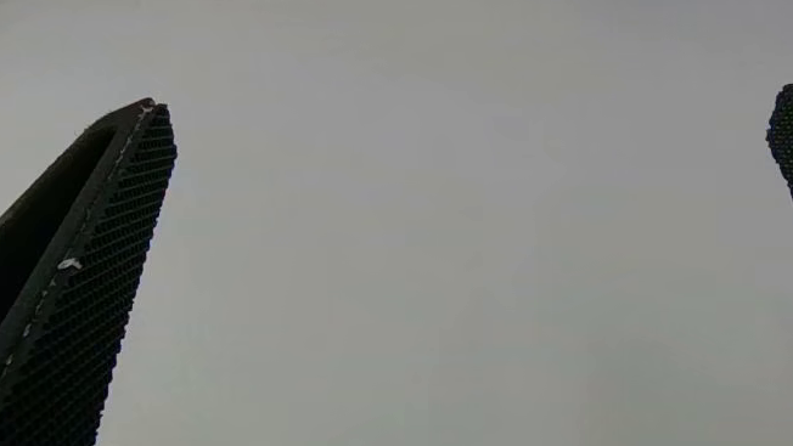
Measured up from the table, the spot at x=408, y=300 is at 0.0 centimeters.
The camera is 21.6 centimeters above the table.
